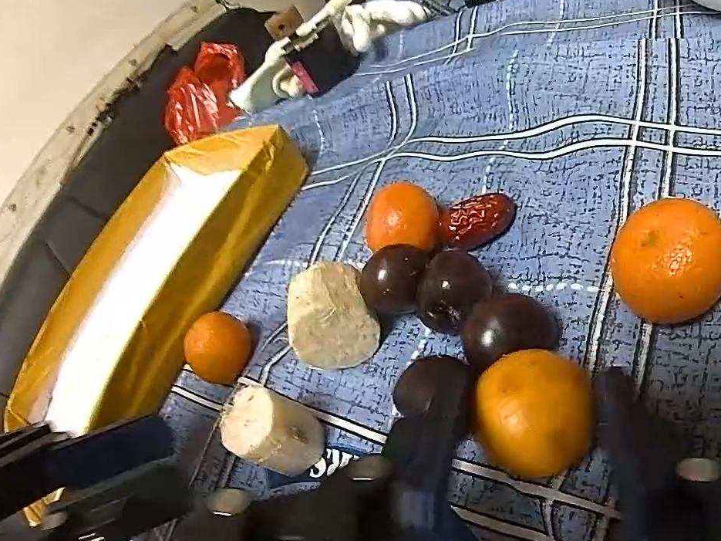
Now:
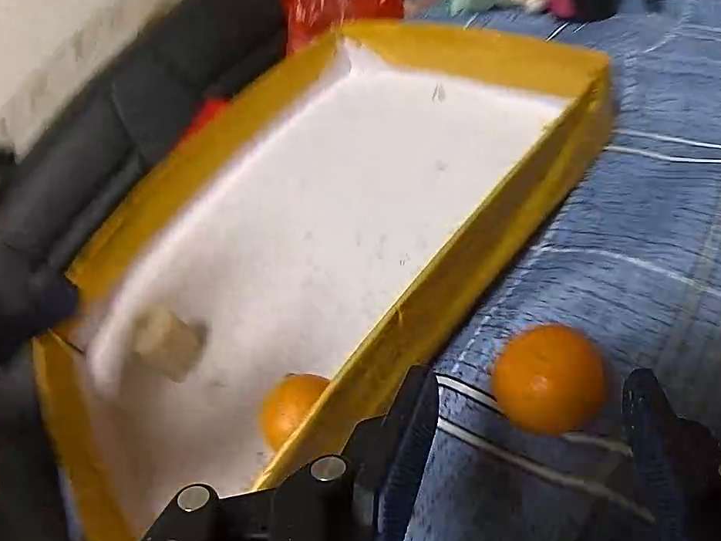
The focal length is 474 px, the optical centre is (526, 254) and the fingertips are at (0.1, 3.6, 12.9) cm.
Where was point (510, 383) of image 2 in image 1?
[189, 350]
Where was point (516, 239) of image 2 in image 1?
[226, 271]
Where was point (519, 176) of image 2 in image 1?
[207, 230]
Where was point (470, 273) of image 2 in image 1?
[187, 300]
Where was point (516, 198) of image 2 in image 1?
[210, 244]
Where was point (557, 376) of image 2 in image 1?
[210, 341]
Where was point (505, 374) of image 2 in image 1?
[189, 347]
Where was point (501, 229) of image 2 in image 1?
[204, 266]
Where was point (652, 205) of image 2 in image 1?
[305, 220]
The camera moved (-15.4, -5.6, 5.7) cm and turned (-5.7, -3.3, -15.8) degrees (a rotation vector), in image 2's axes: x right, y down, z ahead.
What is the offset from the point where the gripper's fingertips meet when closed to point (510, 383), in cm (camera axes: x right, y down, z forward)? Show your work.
In image 1: (189, 350)
Lens distortion: too large to triangulate
Depth ≈ 14.0 cm
Right of the camera = (x - centre x) × depth / focal length = (510 - 526) × 14.0 / 474 = -0.5 cm
Down from the camera = (y - centre y) × depth / focal length = (383 - 254) × 14.0 / 474 = 3.8 cm
Offset = (right, down, depth) - fingertips = (-0.5, 3.8, 14.0) - (0.1, 3.6, 12.9) = (-0.6, 0.2, 1.1) cm
Would closing now pinch that exact spot? maybe
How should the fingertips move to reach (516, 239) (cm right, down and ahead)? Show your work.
In image 1: (226, 271)
Lens distortion: too large to triangulate
Depth ≈ 18.5 cm
Right of the camera = (x - centre x) × depth / focal length = (516 - 526) × 18.5 / 474 = -0.4 cm
Down from the camera = (y - centre y) × depth / focal length = (239 - 254) × 18.5 / 474 = -0.6 cm
Offset = (right, down, depth) - fingertips = (-0.4, -0.6, 18.5) - (0.1, 3.6, 12.9) = (-0.5, -4.2, 5.6) cm
Would closing now pinch that exact spot? no
